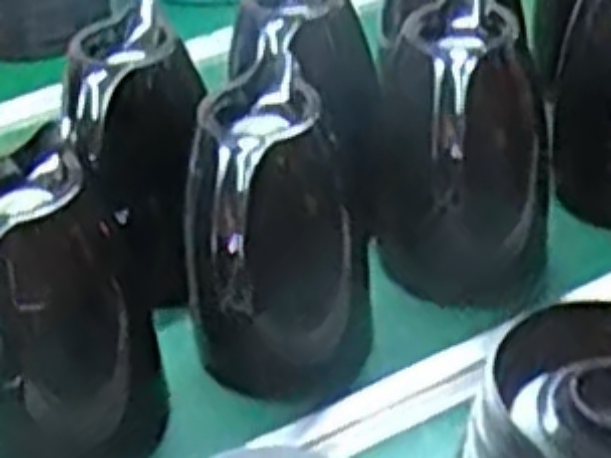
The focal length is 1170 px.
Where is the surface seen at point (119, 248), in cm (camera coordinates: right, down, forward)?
(-13.0, 1.3, 81.8)

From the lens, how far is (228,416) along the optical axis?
2.708 ft

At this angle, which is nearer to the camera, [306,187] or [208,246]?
[208,246]

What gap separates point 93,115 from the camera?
0.79 metres

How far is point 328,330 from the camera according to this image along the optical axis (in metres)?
0.84

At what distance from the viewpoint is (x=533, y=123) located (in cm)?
86.7

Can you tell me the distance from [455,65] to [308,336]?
0.22m

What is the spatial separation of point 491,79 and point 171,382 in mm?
303

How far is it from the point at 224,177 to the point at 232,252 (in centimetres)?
4.5

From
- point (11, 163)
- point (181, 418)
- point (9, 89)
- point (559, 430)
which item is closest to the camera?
point (559, 430)

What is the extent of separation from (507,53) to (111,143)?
28.2 cm

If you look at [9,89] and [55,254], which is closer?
[55,254]

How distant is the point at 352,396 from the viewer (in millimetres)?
795

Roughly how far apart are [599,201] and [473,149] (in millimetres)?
201

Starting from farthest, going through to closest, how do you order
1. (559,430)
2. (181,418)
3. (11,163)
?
(181,418)
(11,163)
(559,430)

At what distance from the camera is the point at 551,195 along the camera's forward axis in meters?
0.92

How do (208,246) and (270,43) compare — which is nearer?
(208,246)

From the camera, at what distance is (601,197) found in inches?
37.13

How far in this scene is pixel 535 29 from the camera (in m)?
1.11

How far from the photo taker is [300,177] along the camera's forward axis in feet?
2.76

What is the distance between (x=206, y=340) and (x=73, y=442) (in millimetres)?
127

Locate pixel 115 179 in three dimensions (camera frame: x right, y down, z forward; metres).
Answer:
(-0.133, -0.034, 0.816)

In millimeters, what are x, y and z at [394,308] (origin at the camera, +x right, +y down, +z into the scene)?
(67, 59, 886)
